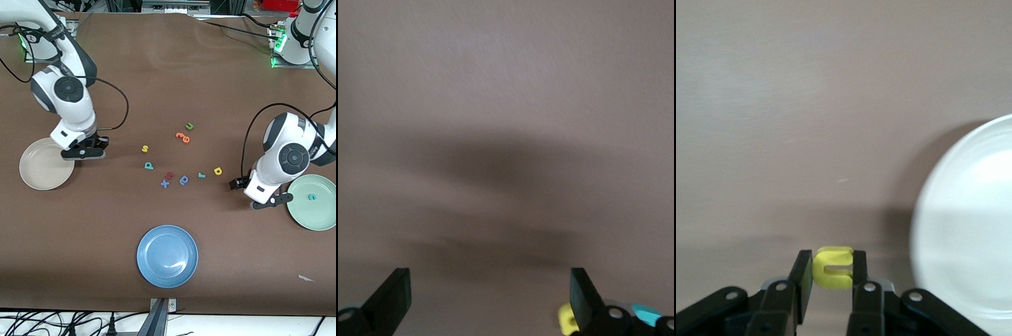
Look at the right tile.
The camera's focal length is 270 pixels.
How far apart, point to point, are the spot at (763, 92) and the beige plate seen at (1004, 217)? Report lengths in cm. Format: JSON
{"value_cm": 23.0}
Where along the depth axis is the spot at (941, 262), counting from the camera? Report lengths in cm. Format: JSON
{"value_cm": 22.8}
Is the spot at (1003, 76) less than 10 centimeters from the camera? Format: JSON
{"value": false}
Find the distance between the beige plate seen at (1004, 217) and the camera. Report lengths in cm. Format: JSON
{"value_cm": 23.2}
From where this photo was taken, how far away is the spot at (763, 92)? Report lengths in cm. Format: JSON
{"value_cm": 21.6}
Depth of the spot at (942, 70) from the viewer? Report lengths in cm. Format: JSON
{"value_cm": 22.6}
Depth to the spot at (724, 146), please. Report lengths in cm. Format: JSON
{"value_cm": 21.6}
